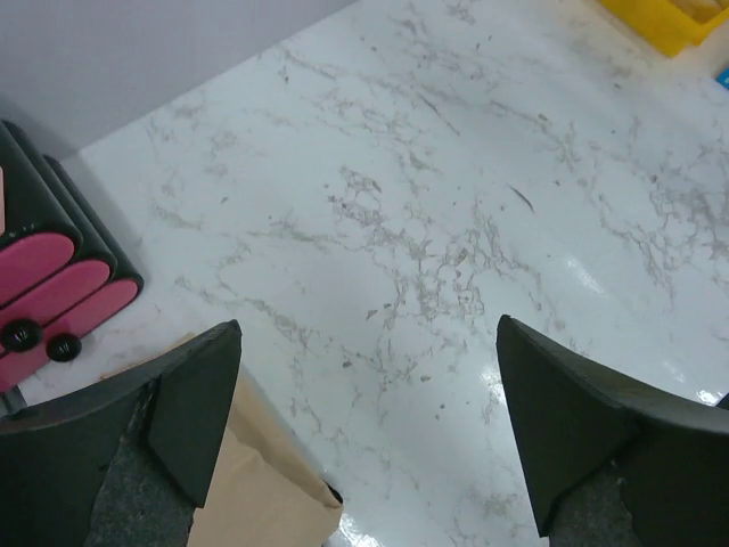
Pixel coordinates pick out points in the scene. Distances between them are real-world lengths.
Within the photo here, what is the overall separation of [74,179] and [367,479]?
0.498 metres

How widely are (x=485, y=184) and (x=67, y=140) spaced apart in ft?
1.698

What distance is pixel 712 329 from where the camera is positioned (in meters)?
0.509

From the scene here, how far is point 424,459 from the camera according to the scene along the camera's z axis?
454 mm

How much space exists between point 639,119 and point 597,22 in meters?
0.177

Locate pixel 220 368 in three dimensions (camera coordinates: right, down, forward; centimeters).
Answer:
(-4.4, 2.7, 13.0)

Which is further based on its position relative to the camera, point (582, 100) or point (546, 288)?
point (582, 100)

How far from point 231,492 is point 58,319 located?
245 millimetres

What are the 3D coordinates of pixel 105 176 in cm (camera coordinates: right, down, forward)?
(-33.1, -12.3, 55.2)

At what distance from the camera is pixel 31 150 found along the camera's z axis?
0.444 metres

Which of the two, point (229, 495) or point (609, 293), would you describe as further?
point (609, 293)

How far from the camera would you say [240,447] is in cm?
36.2

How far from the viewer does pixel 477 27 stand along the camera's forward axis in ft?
2.139

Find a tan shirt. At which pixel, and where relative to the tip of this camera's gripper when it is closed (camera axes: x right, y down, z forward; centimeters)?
(256, 496), offset (-9.0, 15.8, 20.5)

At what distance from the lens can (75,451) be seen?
0.220 ft

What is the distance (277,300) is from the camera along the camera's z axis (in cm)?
50.6

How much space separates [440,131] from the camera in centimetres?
58.9
